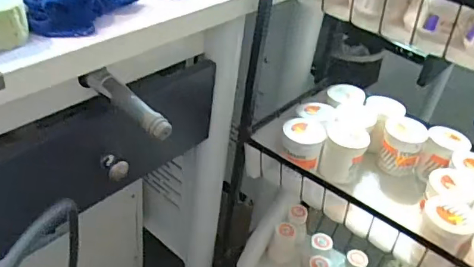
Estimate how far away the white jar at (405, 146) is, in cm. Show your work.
Endpoints: (409, 117), (396, 176)
Actual size: about 8.4 cm
Apparent size = sqrt((409 - 396)^2 + (176 - 117)^2) = 60 px
Focal length: about 480 px
Depth = focal length * actual size / apparent size = 480 * 8.4 / 60 = 67.2 cm
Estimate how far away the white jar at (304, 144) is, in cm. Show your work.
Endpoints: (306, 118), (306, 170)
Actual size: about 6.9 cm
Apparent size = 170 - 118 = 52 px
Depth = focal length * actual size / apparent size = 480 * 6.9 / 52 = 63.7 cm
